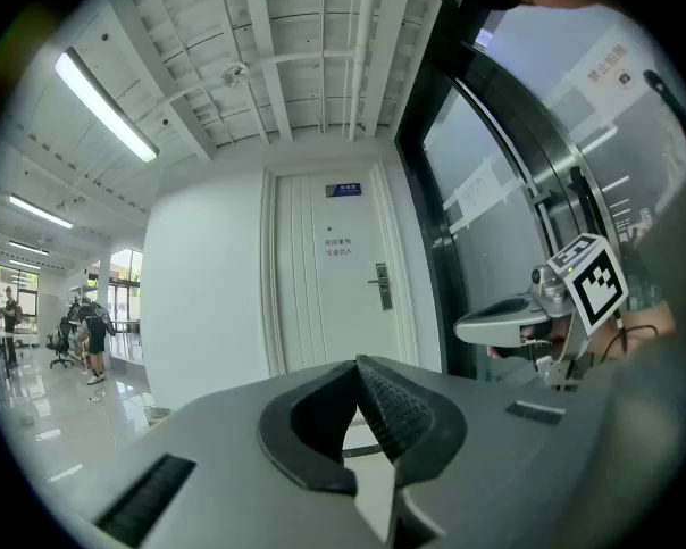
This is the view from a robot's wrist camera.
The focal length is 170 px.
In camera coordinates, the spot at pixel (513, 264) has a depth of 60.1 centimeters.
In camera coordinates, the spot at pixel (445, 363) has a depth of 99.8 centimeters.
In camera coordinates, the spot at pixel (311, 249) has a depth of 122.4 centimeters.
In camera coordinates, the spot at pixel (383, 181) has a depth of 129.6 centimeters.
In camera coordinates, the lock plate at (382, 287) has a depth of 117.5 centimeters.
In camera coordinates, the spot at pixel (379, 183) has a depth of 129.4 centimeters.
